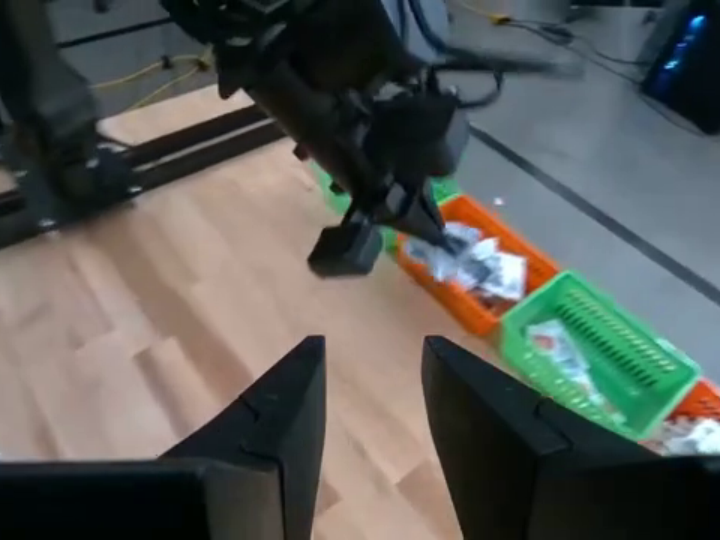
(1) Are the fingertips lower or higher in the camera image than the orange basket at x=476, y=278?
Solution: lower
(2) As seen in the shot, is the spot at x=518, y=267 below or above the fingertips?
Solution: above
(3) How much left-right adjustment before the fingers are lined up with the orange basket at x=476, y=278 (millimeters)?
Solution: 135 mm right
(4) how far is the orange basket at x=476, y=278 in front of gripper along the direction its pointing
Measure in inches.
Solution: about 14.7 in
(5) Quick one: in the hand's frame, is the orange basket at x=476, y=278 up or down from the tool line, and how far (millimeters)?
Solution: 130 mm down
